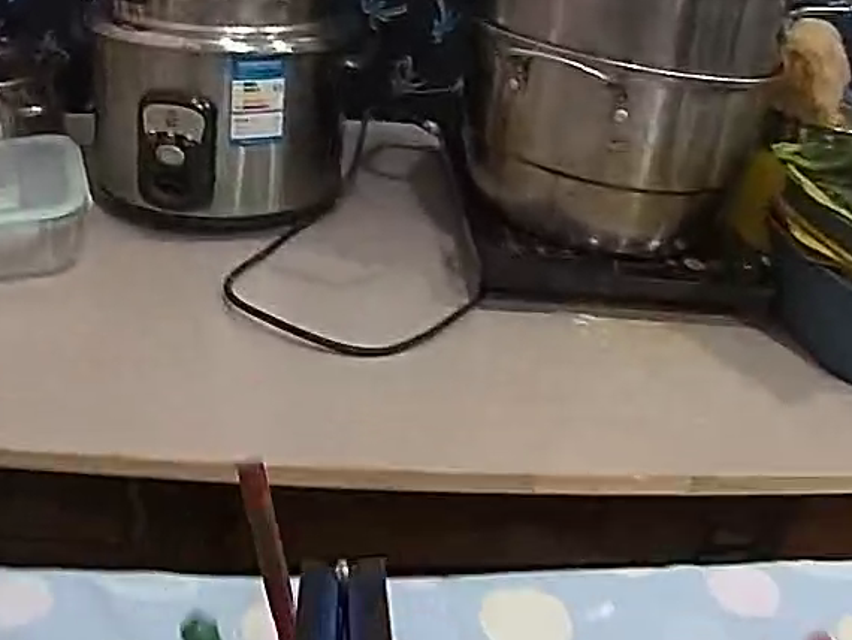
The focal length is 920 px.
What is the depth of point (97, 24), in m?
0.775
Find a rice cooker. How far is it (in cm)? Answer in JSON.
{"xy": [229, 33], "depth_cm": 74.0}
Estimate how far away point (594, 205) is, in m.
0.740
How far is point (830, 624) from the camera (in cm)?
51.2
